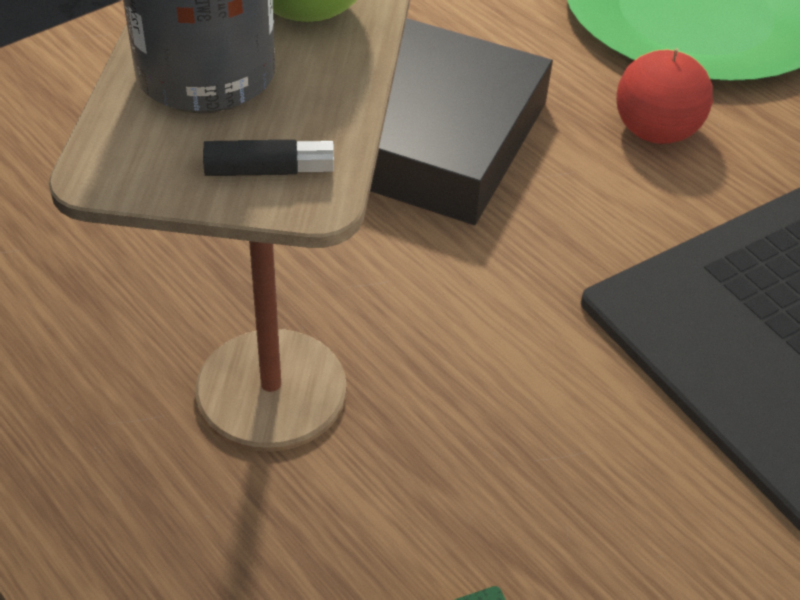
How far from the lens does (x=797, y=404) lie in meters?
0.694

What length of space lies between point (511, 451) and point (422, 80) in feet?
1.006

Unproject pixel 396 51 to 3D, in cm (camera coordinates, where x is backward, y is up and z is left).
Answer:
(-53.8, 11.6, 0.2)

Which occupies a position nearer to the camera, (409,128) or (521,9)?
(409,128)

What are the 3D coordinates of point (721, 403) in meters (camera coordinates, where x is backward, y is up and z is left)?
(-0.692, -0.062, -0.194)

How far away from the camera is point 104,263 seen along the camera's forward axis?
0.767 metres

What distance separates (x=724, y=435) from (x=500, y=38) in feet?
1.395

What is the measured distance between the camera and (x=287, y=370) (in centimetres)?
70.1

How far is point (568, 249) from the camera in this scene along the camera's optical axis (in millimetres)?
793

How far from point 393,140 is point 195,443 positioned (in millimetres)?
259

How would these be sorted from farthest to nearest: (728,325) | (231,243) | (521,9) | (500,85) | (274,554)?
(521,9) → (500,85) → (231,243) → (728,325) → (274,554)

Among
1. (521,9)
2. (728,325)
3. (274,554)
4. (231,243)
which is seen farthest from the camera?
(521,9)

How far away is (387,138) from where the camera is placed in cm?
80.0

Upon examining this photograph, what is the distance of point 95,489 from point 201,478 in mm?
59

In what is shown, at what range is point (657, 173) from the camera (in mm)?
851

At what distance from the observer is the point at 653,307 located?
74.3cm

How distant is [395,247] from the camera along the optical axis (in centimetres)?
78.8

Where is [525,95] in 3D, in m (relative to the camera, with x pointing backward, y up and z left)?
(-0.839, 0.149, -0.092)

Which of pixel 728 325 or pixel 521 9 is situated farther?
pixel 521 9

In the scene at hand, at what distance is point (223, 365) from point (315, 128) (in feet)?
0.804

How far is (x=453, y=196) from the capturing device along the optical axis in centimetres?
79.4

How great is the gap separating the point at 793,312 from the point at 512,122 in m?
0.232
